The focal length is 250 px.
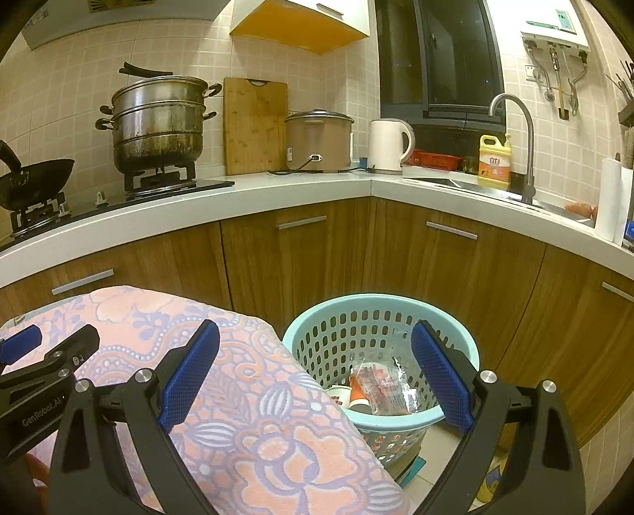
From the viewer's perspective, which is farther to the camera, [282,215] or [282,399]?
[282,215]

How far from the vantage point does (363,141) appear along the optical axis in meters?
1.19

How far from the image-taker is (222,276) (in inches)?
19.64

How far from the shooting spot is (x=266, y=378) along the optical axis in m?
0.19

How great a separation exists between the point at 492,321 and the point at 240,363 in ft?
2.00

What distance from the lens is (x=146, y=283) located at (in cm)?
38.7

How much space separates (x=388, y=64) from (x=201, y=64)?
1.05 meters

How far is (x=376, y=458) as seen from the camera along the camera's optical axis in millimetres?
131

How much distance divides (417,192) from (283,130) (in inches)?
29.32

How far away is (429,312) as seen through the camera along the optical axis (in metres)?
0.38

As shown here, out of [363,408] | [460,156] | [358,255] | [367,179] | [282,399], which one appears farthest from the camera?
[460,156]

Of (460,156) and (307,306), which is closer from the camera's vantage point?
(307,306)

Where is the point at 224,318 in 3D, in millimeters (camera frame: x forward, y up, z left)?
(263, -69, 105)

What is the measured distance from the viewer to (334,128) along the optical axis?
0.82 meters

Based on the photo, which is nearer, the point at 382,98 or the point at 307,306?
the point at 307,306

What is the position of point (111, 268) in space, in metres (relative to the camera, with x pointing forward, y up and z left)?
(0.330, -0.019, 0.363)

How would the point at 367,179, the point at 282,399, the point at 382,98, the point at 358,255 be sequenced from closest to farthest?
the point at 282,399 < the point at 367,179 < the point at 358,255 < the point at 382,98

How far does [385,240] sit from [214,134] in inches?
31.07

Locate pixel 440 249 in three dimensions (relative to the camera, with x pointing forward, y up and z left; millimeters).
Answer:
(595, 21, -323)

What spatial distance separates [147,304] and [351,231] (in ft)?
1.89

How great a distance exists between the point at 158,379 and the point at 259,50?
128.8cm

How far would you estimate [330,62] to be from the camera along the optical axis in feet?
3.33

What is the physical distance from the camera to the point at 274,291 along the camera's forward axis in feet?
1.99
